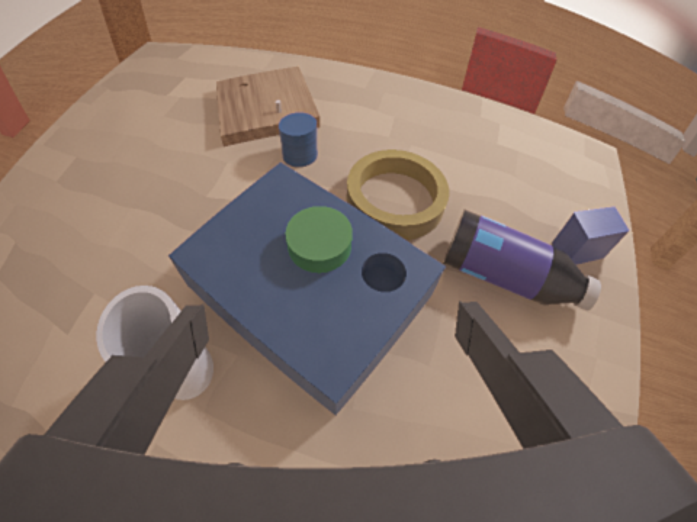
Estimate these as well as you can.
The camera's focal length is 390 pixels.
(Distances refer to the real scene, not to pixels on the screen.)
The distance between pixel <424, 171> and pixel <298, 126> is 14 centimetres.
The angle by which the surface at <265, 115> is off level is 0 degrees.
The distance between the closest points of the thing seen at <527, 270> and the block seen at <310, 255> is 2 centimetres.
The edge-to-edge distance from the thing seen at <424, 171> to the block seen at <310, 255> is 2 centimetres.
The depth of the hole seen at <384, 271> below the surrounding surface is 2 centimetres.
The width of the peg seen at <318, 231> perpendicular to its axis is 5 centimetres.
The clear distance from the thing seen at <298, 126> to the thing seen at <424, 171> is 5 centimetres.
